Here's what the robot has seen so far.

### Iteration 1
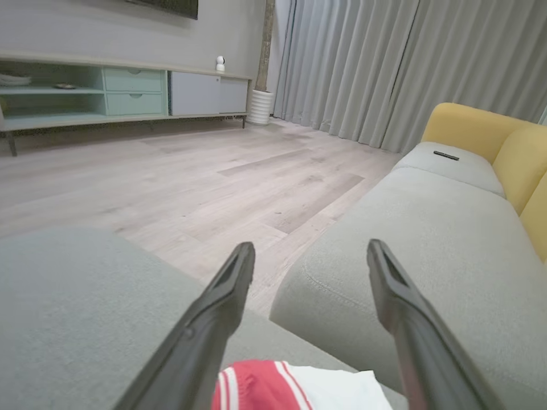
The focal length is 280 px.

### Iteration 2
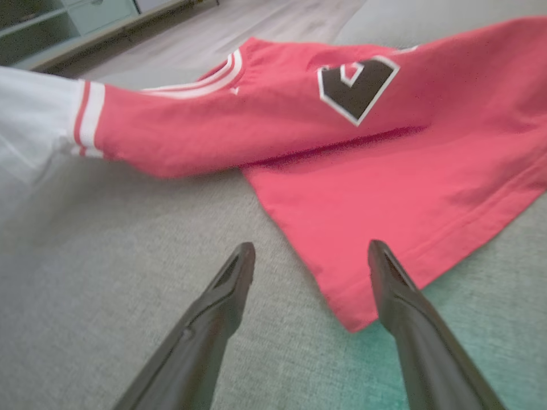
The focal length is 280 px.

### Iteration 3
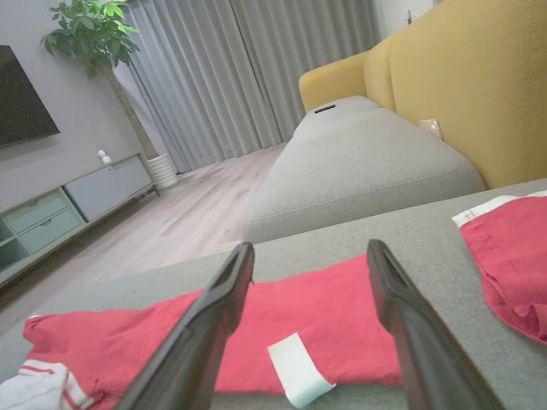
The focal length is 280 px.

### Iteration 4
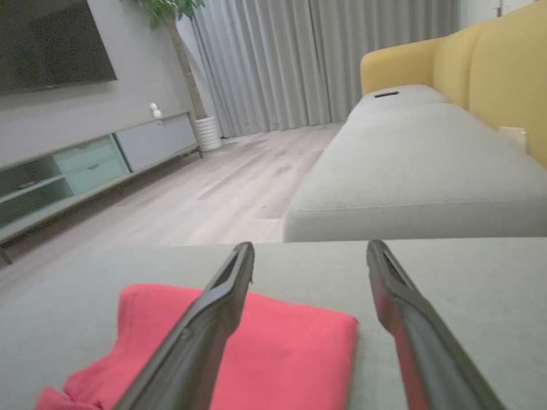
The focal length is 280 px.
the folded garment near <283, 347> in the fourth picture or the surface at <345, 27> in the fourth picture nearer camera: The folded garment near <283, 347> in the fourth picture
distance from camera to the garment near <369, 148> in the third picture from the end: 0.2 metres
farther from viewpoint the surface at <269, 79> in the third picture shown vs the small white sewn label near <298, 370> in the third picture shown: The surface at <269, 79> in the third picture shown
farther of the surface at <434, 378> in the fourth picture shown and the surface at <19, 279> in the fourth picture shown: The surface at <19, 279> in the fourth picture shown
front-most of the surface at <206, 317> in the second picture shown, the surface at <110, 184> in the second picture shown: The surface at <206, 317> in the second picture shown
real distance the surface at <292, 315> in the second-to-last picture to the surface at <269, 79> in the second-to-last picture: 3.7 metres
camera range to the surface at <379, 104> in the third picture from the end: 0.2 metres
